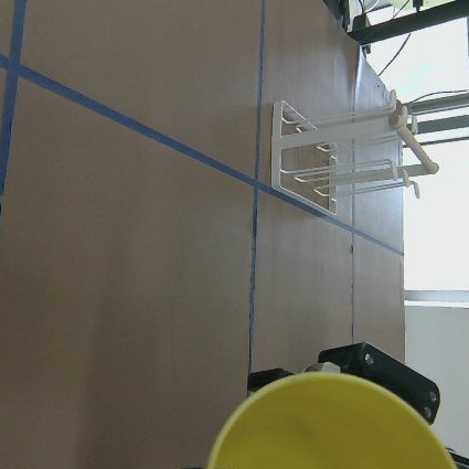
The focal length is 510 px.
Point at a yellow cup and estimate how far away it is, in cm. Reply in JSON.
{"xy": [310, 429], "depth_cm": 24.4}
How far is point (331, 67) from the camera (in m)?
0.966
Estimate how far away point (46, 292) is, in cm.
40.8
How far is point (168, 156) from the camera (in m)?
0.546
